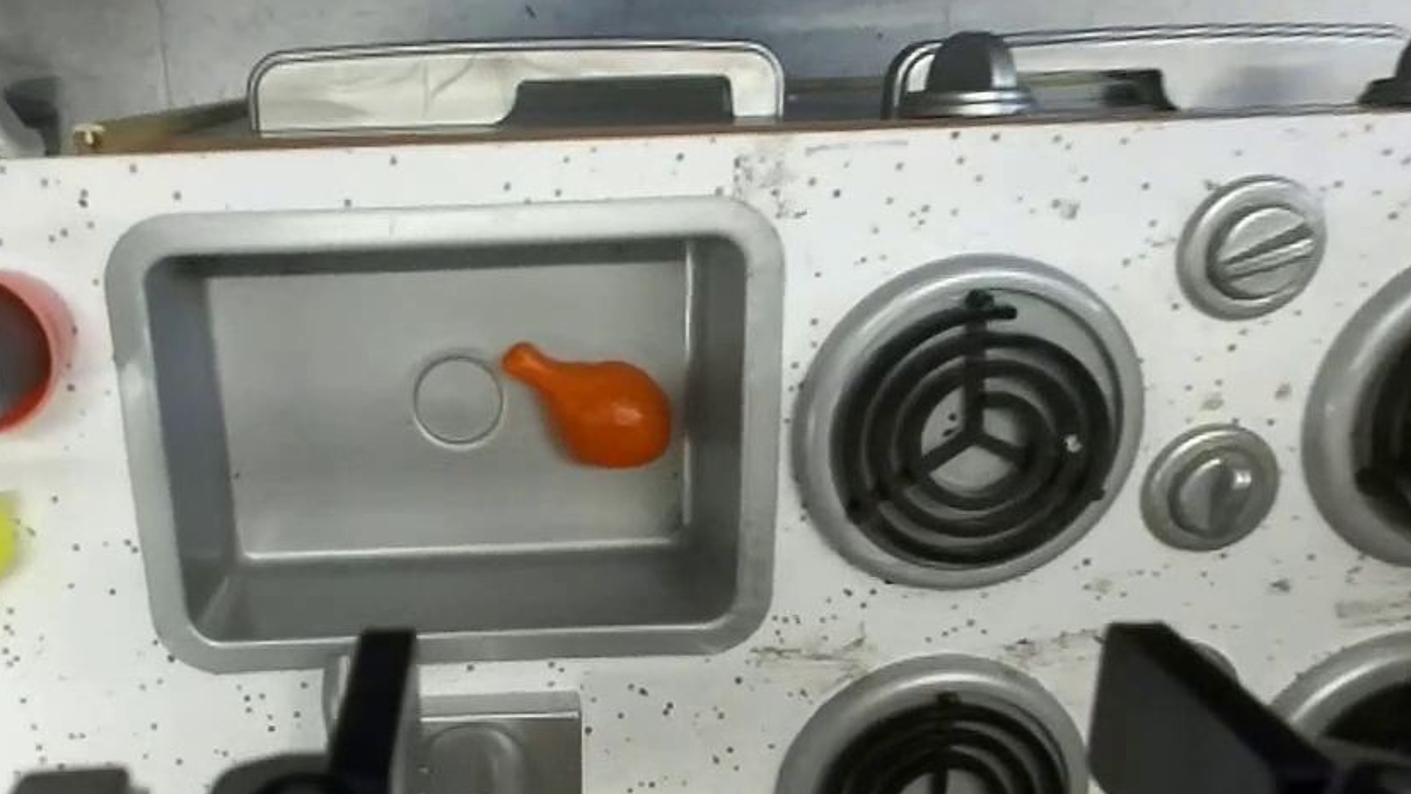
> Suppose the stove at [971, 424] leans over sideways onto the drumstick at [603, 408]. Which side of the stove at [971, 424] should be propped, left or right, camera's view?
left
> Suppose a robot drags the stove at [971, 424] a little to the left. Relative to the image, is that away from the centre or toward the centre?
toward the centre
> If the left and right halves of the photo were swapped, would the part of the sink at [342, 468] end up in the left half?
no
